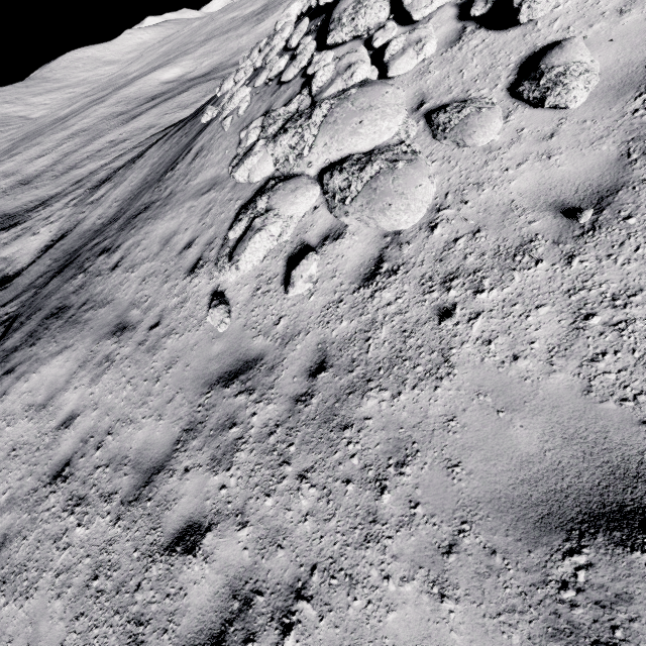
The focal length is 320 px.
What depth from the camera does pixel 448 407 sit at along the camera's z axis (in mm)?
2918

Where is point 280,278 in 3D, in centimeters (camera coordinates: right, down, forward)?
(-67, -70, 503)

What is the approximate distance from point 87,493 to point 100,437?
0.85 metres

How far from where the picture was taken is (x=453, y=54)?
4996 mm

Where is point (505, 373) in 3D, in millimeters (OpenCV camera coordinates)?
(1597, 447, 2832)

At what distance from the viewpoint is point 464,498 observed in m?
2.51

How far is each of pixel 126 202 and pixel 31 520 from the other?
43.6ft

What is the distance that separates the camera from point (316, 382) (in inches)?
149

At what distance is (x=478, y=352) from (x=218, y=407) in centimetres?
328

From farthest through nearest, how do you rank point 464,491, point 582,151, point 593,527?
point 582,151, point 464,491, point 593,527

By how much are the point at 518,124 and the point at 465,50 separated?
6.66 feet

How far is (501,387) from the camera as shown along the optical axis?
110 inches

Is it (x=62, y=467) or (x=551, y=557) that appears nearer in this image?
(x=551, y=557)

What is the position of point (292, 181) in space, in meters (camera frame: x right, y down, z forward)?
(-0.53, -2.46, 5.61)

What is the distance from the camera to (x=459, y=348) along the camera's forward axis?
314 cm

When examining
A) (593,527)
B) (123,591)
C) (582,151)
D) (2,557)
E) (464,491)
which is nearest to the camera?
(593,527)

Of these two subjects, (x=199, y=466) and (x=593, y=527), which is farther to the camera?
(x=199, y=466)

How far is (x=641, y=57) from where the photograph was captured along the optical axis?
3.38 meters

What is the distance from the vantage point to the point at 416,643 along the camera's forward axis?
222cm

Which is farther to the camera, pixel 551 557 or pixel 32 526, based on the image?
pixel 32 526

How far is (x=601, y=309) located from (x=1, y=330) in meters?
16.7

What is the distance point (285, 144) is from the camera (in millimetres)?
6074

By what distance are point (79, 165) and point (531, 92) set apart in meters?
90.4
